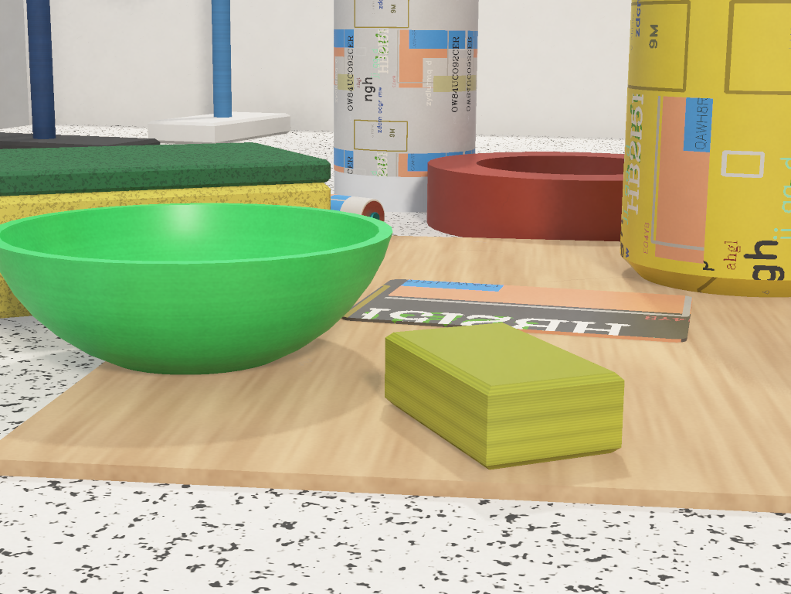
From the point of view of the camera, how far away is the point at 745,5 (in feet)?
1.09

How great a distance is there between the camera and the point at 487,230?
0.46 metres

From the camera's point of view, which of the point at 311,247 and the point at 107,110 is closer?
the point at 311,247

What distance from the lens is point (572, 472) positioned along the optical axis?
20.9 centimetres

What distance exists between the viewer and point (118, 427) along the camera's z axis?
0.756 ft

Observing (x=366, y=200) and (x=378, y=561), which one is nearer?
(x=378, y=561)

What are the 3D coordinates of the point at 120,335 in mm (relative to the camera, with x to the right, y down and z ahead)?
(-54, 8, 249)

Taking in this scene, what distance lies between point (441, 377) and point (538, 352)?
0.065 feet

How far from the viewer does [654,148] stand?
356 mm

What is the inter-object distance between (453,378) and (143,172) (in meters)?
0.14

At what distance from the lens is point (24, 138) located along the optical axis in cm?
70.9

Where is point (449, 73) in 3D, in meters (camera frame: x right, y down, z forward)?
(0.023, -0.094, 0.531)

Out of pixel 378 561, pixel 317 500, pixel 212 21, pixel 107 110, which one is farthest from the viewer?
pixel 107 110

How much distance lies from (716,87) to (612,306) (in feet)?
0.22

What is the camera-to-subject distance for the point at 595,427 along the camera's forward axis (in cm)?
21.5

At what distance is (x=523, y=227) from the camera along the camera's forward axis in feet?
1.49

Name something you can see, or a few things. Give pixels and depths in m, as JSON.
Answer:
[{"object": "block", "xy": [504, 394], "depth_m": 0.207}, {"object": "card", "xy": [528, 309], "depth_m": 0.330}]

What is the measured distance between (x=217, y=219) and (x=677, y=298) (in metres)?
0.13
